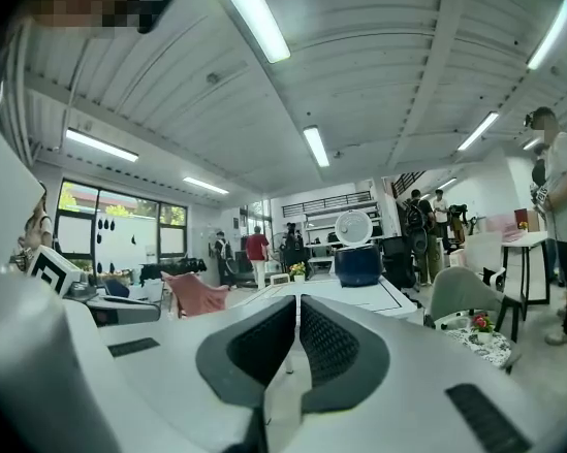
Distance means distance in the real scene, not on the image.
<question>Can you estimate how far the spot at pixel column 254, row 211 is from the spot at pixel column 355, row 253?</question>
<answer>4.90m</answer>
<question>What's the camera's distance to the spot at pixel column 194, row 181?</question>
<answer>2.94m</answer>
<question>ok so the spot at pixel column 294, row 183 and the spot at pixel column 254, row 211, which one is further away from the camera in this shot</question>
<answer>the spot at pixel column 254, row 211</answer>
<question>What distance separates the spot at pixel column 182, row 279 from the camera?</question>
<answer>1.60m</answer>
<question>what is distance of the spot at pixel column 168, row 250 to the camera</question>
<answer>3.97m</answer>
